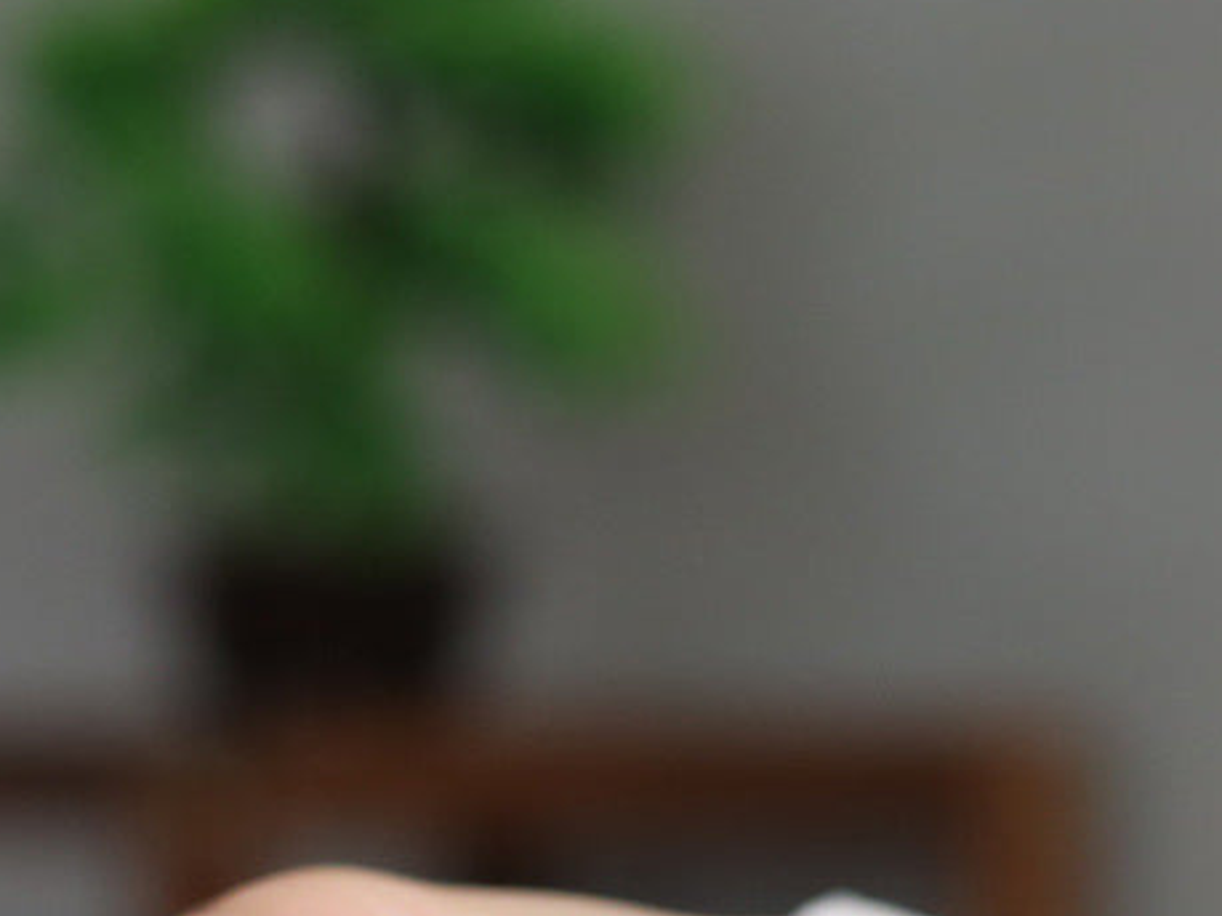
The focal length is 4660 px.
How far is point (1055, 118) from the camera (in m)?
1.41
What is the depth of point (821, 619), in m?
1.54
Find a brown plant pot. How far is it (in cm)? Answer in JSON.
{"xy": [323, 629], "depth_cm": 144.7}
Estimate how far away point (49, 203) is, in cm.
148.2
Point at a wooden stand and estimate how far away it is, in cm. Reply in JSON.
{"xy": [304, 792], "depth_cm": 131.3}
